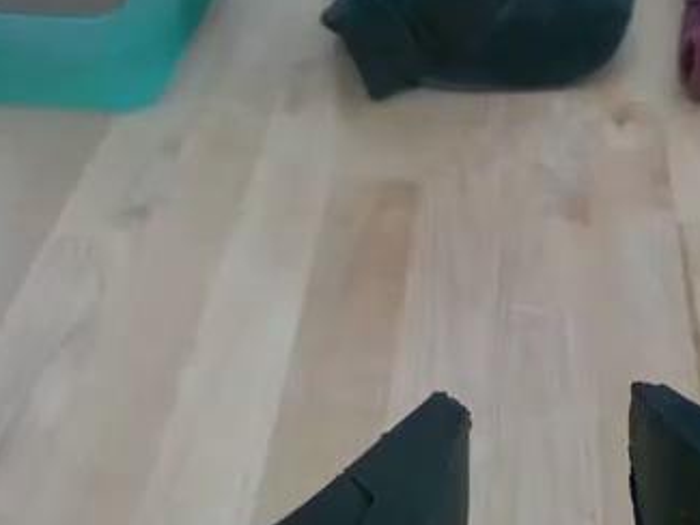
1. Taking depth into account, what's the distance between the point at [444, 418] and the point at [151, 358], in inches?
10.5 in
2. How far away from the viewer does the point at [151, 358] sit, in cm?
33.6 cm
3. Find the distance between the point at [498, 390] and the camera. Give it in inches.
11.8 in
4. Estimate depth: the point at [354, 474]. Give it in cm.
7.6 cm
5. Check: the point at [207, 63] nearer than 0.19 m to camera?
nope
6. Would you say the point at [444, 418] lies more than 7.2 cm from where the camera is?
yep
